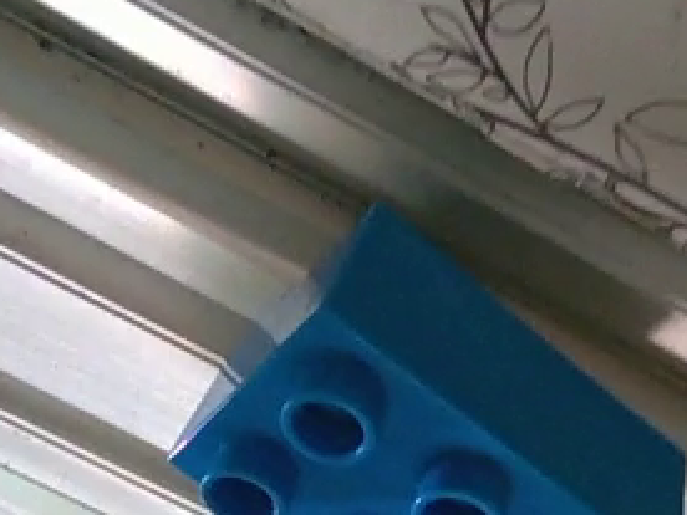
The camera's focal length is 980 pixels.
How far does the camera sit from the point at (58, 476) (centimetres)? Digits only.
14.3

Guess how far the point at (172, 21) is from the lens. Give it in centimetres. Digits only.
9.8

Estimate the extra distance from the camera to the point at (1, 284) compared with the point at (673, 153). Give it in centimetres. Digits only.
3.8

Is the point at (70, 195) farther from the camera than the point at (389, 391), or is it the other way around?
point at (70, 195)

